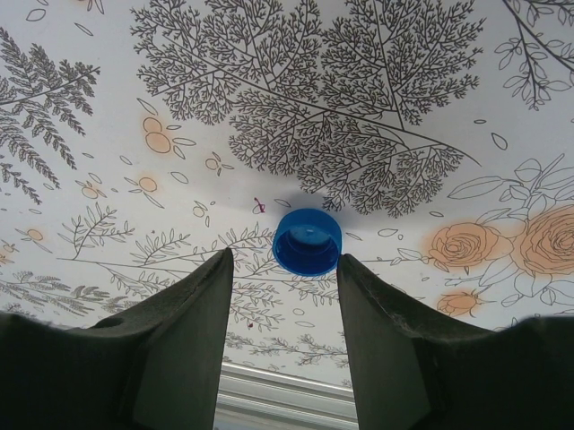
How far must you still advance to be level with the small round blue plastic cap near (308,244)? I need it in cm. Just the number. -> 1.6
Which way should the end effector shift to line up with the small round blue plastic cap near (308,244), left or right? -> right
